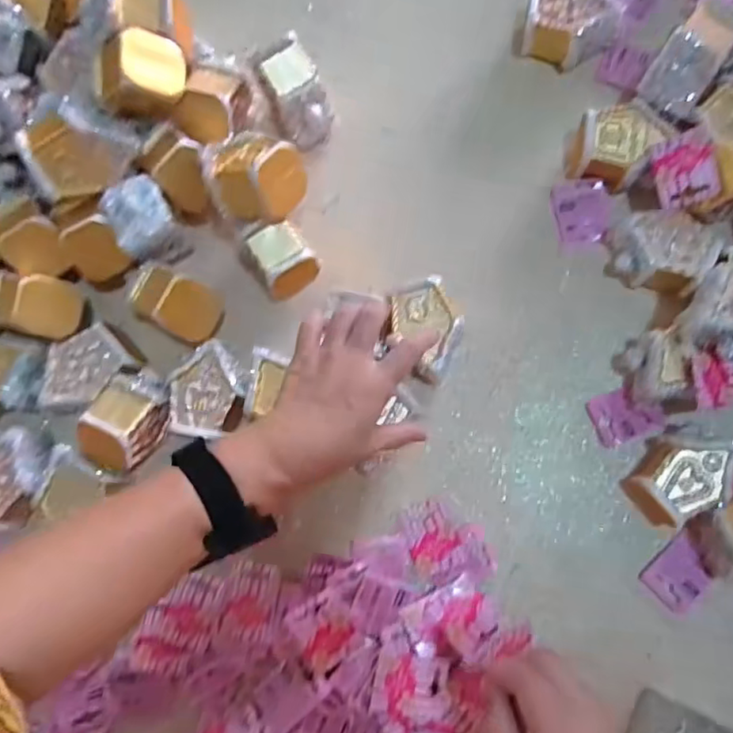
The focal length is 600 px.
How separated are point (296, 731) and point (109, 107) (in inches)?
21.09

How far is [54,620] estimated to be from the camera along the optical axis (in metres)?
0.306

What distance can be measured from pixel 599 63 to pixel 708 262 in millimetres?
225

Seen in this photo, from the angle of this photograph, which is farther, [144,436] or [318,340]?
[144,436]

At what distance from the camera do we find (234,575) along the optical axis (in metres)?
0.511

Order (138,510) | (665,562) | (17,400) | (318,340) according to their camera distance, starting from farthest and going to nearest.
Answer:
(17,400)
(665,562)
(318,340)
(138,510)

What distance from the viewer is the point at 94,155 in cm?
51.8

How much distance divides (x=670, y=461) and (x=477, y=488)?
0.160 metres

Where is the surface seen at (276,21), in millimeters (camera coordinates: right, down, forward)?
(-81, -328, 612)

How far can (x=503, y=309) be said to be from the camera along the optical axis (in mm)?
543

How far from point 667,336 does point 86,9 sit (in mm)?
534

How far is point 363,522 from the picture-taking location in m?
0.521

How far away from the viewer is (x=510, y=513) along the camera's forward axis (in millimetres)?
508

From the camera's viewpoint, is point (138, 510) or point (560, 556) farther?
point (560, 556)

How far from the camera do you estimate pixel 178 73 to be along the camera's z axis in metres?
0.521

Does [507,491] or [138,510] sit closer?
[138,510]

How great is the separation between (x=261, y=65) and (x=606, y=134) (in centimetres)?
30.2

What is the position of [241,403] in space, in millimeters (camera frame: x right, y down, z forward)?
(-101, 33, 512)

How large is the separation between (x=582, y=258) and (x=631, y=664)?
357 millimetres

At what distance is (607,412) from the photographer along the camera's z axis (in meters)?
0.515

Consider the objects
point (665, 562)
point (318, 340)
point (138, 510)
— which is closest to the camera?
point (138, 510)

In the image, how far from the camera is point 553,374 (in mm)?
528

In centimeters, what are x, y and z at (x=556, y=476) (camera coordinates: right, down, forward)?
(17.0, 9.9, 51.1)
